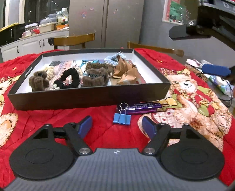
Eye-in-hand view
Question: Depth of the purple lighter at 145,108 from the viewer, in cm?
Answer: 18.2 centimeters

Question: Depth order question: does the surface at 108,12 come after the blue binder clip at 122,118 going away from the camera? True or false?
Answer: true

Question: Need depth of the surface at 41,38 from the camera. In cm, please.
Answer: 121.0 centimeters

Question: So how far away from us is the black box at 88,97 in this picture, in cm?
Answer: 17.0 centimeters

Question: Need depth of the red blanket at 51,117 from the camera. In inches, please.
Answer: 6.2 inches

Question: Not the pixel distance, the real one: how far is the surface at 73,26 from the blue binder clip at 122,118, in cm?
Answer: 127.8 centimeters

